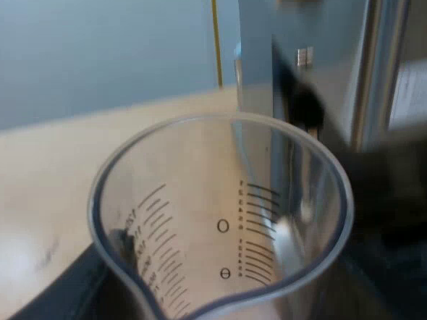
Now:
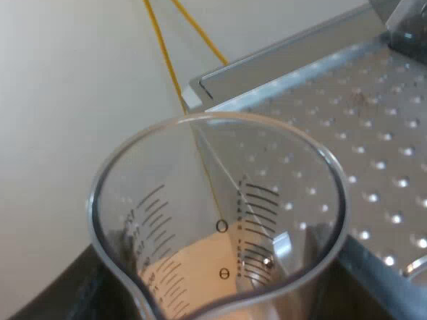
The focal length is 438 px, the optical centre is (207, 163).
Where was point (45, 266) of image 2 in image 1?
[31, 125]
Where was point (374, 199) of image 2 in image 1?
out of view
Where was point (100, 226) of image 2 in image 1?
on the gripper
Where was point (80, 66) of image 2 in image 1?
out of view
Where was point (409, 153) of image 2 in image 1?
out of view
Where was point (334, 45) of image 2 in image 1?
out of view
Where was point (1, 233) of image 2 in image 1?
out of view
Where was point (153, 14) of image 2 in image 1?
out of view
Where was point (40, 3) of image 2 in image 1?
out of view
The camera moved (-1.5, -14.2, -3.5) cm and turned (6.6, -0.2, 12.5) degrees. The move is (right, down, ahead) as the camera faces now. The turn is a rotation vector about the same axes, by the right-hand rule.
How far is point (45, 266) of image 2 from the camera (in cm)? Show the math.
Same point in image 1: (31, 125)
Lens distortion: small
Without the rotation = (31, 125) rotated by (-6.6, 0.2, -12.5) degrees = (34, 214)
Shift in y = 214 - 266 = -52 px
Pixels from centre = 214 - 163 = 51 px
Depth = (focal length × move down - pixels from centre × move ahead) / shift = (438 × (-14.2) - 51 × (-3.5)) / (-52) = (-6219.6 - (-178.5)) / (-52) = -6041.1 / (-52) = 116.2 cm
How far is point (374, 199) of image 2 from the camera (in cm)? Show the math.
Same point in image 1: out of view, so can't triangulate
Estimated depth ≈ 22.3 cm
